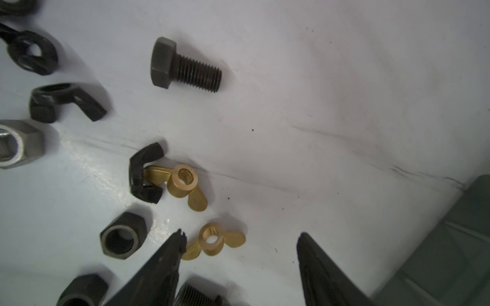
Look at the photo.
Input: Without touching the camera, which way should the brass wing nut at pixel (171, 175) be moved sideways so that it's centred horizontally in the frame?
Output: Right
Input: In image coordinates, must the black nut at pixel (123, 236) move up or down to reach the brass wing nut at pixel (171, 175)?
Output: Up
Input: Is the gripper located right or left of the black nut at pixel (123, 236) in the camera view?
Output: Right
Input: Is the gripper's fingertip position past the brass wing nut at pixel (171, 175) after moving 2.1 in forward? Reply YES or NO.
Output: YES
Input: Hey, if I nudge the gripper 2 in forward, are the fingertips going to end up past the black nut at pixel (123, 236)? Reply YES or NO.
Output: YES
